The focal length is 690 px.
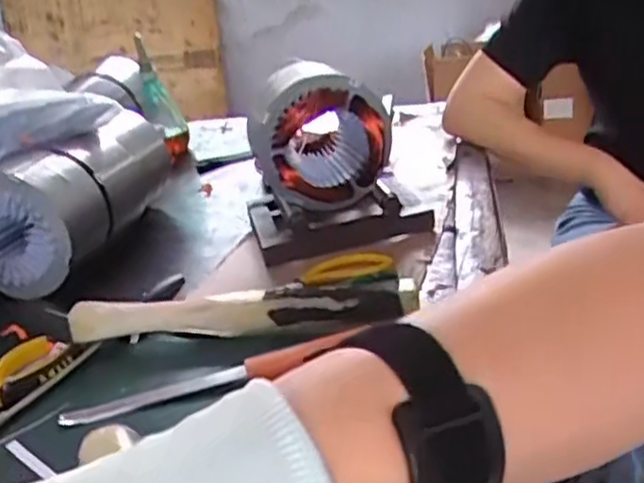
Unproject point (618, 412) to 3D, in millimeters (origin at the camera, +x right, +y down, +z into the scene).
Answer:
(105, 61, 243)

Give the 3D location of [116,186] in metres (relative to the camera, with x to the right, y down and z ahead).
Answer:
(-0.262, -0.070, 0.872)

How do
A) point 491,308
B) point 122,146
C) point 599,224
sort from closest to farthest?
point 491,308
point 122,146
point 599,224

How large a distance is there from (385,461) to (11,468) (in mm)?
415

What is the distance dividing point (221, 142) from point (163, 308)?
825 mm

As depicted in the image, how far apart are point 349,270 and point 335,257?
4.1 centimetres

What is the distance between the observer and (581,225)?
1.24 m

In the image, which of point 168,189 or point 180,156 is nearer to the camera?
point 168,189

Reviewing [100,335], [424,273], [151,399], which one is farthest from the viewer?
[424,273]

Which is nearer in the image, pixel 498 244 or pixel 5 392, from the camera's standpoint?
pixel 5 392

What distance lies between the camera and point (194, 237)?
0.99 meters

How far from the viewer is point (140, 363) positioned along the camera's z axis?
0.63m

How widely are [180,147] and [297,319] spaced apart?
0.76 m

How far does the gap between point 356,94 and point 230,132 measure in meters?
0.67

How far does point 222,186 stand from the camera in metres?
1.15

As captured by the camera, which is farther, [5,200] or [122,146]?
[122,146]

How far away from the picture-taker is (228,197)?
110.2 cm

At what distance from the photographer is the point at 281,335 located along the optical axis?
641 mm

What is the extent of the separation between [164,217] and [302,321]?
19.16 inches

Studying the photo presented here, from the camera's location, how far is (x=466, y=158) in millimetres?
1144

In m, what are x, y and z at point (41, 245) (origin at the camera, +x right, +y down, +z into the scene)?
(-0.316, 0.005, 0.769)

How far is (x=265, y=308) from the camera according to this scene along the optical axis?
25.34 inches

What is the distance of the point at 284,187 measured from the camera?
0.82m
